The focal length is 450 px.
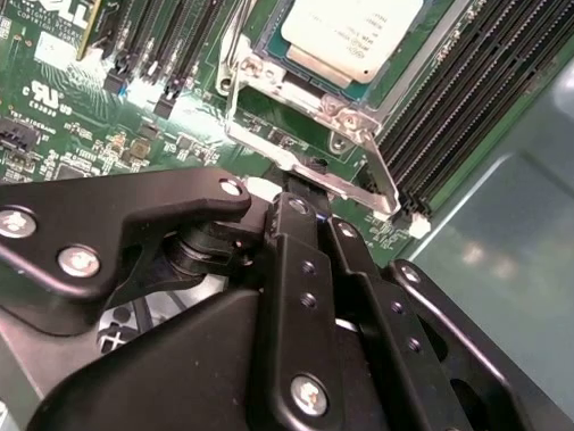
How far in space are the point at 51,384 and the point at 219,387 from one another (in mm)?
23

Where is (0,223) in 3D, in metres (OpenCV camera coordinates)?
(-0.044, 0.001, 0.066)

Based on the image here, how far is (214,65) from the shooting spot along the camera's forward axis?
0.179 m

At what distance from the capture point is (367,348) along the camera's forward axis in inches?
3.57

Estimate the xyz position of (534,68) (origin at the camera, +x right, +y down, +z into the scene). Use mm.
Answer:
(101, -60, 187)

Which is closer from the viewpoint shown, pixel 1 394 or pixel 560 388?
pixel 1 394

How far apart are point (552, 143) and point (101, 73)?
18.3 centimetres

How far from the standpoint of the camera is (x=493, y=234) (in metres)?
0.192

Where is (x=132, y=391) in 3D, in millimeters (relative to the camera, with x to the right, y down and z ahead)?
(-20, 23, 59)

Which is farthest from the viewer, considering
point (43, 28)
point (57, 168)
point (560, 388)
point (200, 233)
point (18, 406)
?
point (57, 168)

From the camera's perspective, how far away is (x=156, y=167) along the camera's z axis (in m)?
0.202

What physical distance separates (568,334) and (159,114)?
0.170 m

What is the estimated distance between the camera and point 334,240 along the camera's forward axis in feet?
0.402

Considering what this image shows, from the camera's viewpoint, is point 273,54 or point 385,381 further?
point 273,54

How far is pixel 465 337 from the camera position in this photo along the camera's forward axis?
0.107 metres

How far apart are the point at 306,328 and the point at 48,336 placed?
1.61 inches

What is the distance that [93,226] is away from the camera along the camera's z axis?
0.076 meters

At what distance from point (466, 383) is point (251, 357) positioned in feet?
0.184

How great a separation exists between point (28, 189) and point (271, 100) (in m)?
0.128

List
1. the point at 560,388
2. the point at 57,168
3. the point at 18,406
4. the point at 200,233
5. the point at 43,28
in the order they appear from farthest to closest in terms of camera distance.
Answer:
the point at 57,168, the point at 43,28, the point at 560,388, the point at 200,233, the point at 18,406

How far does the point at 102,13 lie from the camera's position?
14.3cm

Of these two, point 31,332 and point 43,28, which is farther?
point 43,28

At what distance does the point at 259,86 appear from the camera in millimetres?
179
